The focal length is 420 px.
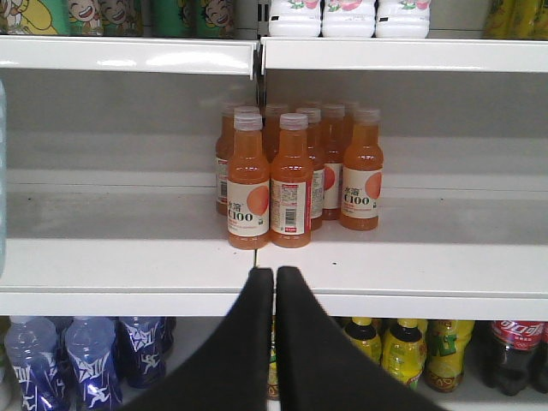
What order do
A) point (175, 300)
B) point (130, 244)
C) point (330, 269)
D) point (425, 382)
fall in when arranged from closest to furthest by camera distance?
point (175, 300)
point (330, 269)
point (130, 244)
point (425, 382)

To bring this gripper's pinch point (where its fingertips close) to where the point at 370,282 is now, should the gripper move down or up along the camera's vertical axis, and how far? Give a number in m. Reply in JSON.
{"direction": "down", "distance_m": 0.087}

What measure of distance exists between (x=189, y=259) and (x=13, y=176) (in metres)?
0.463

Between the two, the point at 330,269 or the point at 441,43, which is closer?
the point at 441,43

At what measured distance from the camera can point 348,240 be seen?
66.7 centimetres

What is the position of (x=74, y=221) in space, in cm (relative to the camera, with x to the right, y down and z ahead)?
(-33.1, 4.7, 71.4)

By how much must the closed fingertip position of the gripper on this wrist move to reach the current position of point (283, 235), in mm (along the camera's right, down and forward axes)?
(16, 33, 511)

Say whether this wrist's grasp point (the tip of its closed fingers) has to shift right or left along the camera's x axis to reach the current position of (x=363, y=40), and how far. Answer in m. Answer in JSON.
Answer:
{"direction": "right", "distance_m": 0.090}

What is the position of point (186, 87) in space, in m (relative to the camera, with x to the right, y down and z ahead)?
(-0.159, -0.194, 0.784)

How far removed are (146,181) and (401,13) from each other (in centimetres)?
55.5

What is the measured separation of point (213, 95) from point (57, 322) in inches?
18.10

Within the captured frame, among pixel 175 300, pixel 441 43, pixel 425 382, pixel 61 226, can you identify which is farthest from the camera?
pixel 425 382

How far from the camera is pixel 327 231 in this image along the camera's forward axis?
0.695 m

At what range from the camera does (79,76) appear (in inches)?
30.34

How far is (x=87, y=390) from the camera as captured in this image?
65.4cm

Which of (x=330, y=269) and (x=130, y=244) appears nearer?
(x=330, y=269)

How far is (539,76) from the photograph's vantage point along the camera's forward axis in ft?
2.550

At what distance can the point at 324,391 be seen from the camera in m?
0.063

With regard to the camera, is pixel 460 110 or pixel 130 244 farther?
pixel 460 110

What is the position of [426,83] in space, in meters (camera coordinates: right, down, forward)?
(0.283, -0.201, 0.784)

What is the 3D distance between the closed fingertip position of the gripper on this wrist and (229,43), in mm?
358

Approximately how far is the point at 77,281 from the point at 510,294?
546 millimetres

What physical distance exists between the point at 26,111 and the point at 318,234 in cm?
58.5

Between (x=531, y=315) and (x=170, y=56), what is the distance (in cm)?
52.9

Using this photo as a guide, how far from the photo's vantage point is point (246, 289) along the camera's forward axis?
10.2 cm

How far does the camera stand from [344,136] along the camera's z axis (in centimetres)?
70.2

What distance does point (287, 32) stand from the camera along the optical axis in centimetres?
49.6
